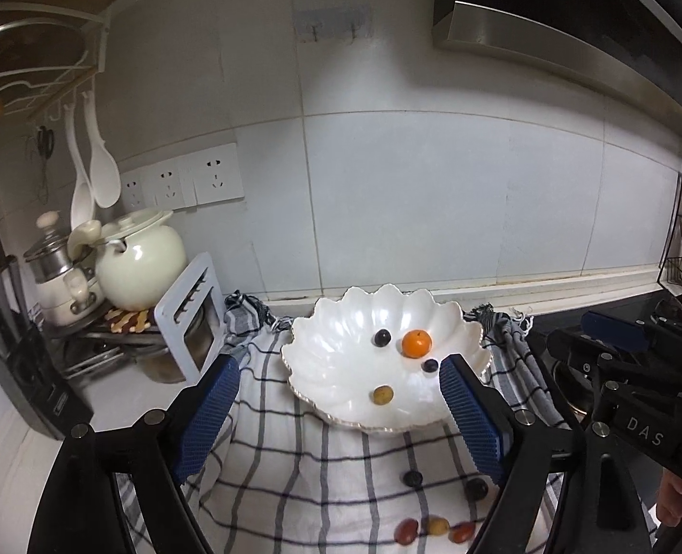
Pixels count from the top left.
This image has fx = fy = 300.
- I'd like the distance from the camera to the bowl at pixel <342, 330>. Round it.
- Somewhere near 0.48 m.
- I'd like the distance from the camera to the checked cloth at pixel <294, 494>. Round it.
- Somewhere near 0.26 m.
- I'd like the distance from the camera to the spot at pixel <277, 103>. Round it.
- Somewhere near 0.38 m.
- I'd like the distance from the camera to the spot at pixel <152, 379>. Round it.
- Somewhere near 0.42 m.
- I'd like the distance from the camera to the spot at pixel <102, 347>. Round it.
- Somewhere near 0.39 m.
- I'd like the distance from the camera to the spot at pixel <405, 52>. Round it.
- Somewhere near 0.33 m.
